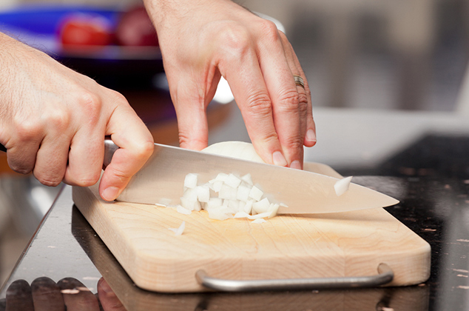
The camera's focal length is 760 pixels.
Question: Depth of the wooden cutting board seen at (251, 243) from the viewer?
a. 170 centimetres b. 90 centimetres c. 25 centimetres d. 47 centimetres
Answer: d

Question: Length of the metal handle on board seen at (296, 283) (longest side)?
a. 11 centimetres b. 2 centimetres c. 5 centimetres d. 24 centimetres
Answer: a

Question: The metal handle on board seen at (296, 283) is how far from the wooden cutting board seen at (251, 243)?
a. 1 centimetre b. 2 centimetres c. 9 centimetres d. 5 centimetres
Answer: d

